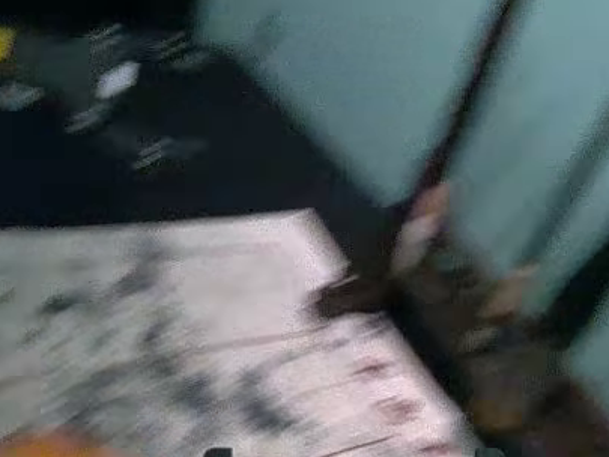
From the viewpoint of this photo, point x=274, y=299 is 444 mm away.
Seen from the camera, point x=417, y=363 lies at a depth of 421 mm.
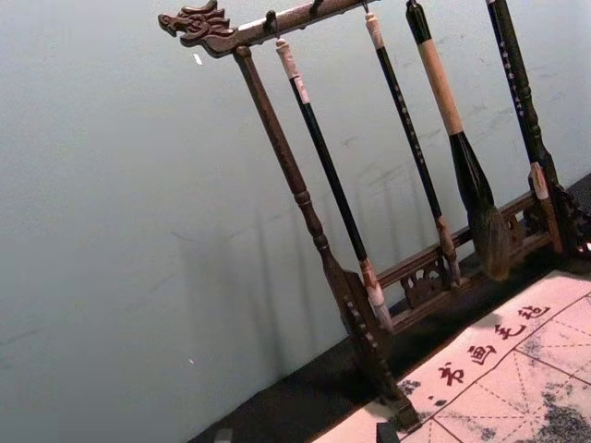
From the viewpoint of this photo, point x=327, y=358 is 315 mm away.
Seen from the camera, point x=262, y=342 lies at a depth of 400 mm.
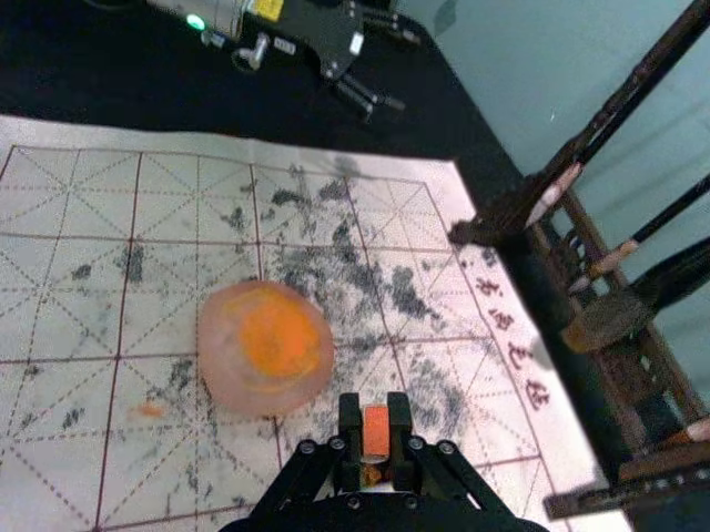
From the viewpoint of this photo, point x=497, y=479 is 308 mm away.
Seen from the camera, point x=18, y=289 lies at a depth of 292 mm.
